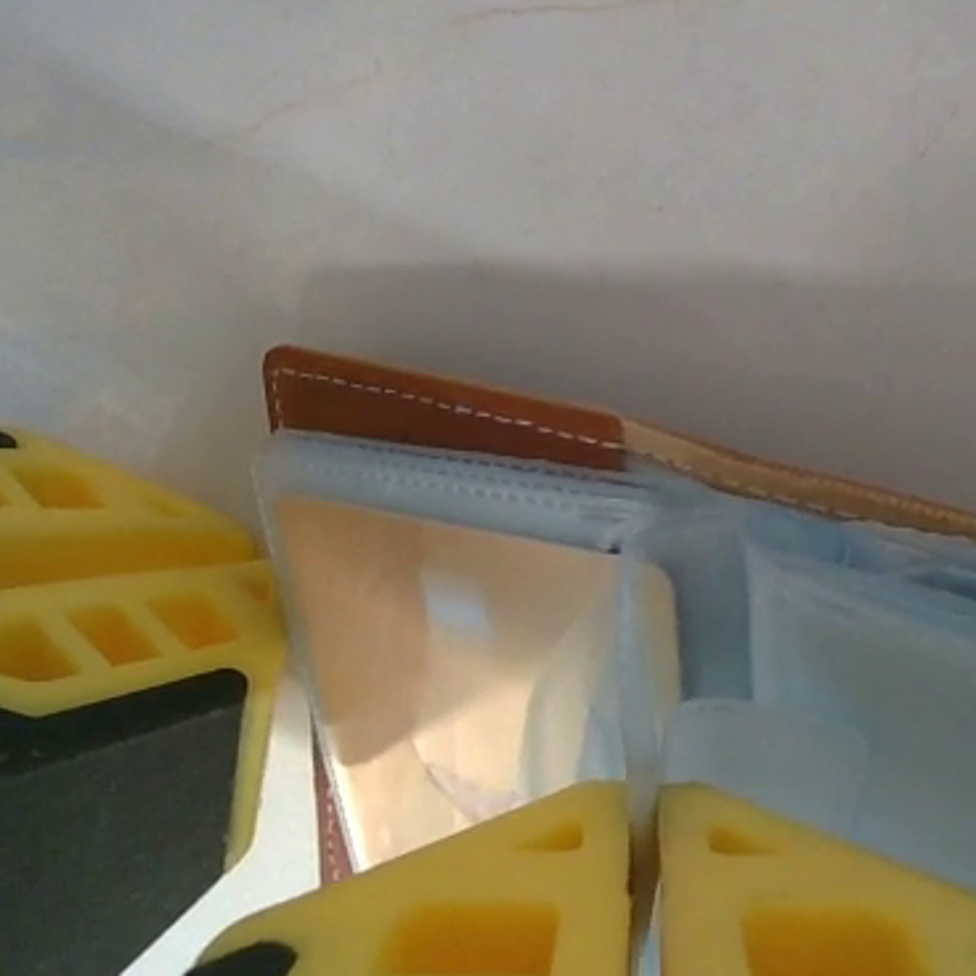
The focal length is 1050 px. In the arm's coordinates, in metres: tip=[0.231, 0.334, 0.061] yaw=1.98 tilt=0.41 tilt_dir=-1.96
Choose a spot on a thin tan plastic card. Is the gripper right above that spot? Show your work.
Thin tan plastic card: at (457, 659)
Going straight down, the gripper lands at: (709, 724)
Error right in the image: about -0.034 m
Error up in the image: about 0.002 m
Image right, in the arm's axes = (cos(yaw), sin(yaw)) = (cos(1.98), sin(1.98)) = (-0.398, 0.917)
Image up, in the arm's axes = (-sin(yaw), cos(yaw)) = (-0.917, -0.398)
Move = error right * image right + error up * image up = -0.034 * (-0.398, 0.917) + 0.002 * (-0.917, -0.398) = (0.012, -0.032) m
Goal = tip + move = (0.231, 0.334) + (0.012, -0.032) = (0.243, 0.302) m
Length of the move = sqrt(0.012^2 + (-0.032)^2) = 0.034 m
Lined up (within 0.02 m)? 0.034 >= 0.02, so no
